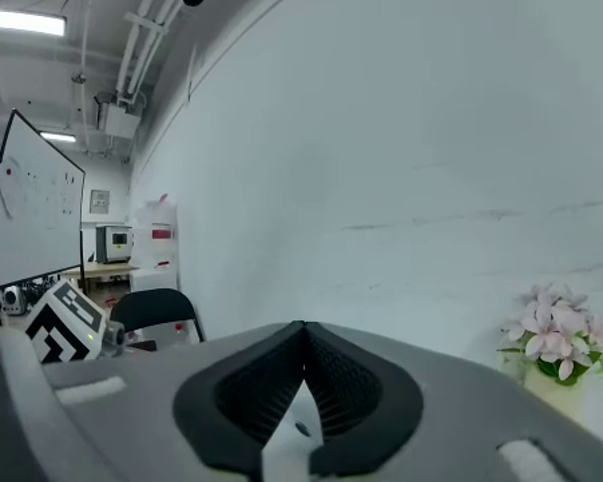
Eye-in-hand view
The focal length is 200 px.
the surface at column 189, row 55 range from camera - 130.2 centimeters
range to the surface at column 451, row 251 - 31.8 centimeters
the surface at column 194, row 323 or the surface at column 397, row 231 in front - the surface at column 397, row 231
